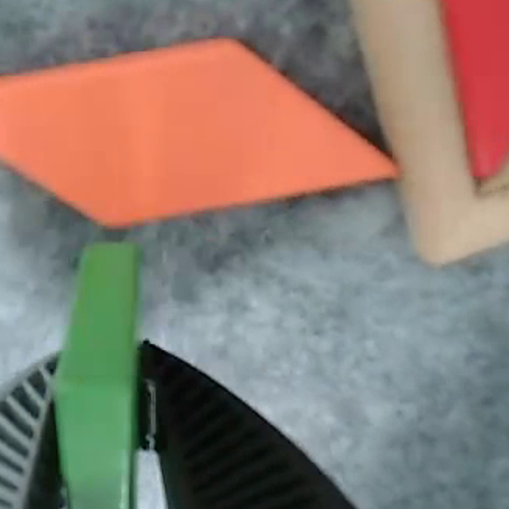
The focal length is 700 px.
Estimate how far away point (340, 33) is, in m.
0.112
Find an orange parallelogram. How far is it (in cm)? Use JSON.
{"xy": [187, 128], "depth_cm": 11.3}
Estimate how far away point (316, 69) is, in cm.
11.5
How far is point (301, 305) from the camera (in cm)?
13.6
